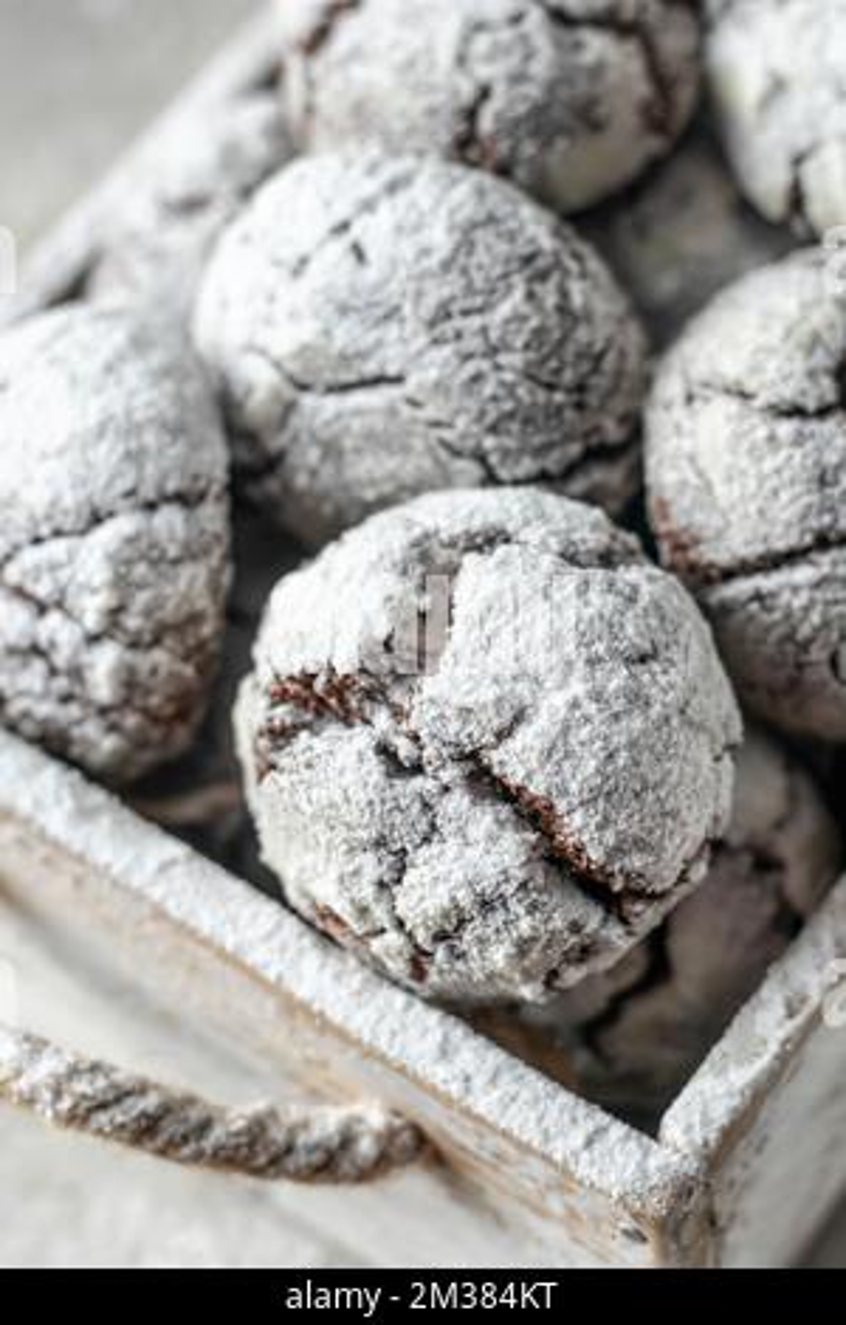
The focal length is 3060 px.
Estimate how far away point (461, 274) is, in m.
0.323
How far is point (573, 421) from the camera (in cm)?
32.6
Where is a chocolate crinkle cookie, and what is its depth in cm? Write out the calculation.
Position in the image: (486, 745)
Edges: (446, 497), (525, 999)
Span in the image = sqrt((525 - 446)^2 + (999 - 497)^2) = 508 px
Physical span: about 5.0 cm
Distance = focal length * physical span / span in the image = 3060 * 5.0 / 508 = 30.1 cm
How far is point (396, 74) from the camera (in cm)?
34.1
